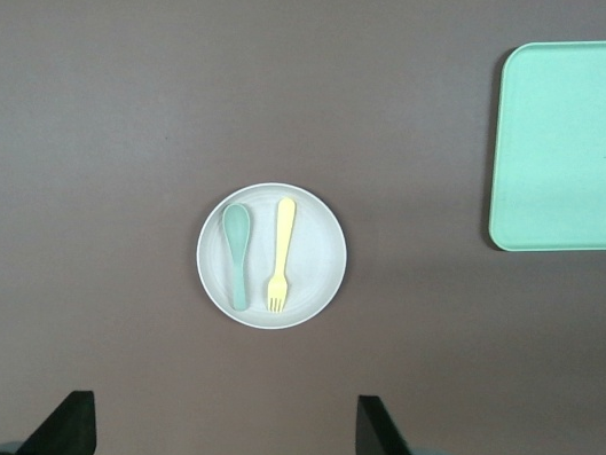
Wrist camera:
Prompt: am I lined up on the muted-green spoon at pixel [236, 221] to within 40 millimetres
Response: no

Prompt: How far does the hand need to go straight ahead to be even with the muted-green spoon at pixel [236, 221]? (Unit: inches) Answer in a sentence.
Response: The along-axis distance from the fingertips to the muted-green spoon at pixel [236, 221] works out to 17.3 inches.

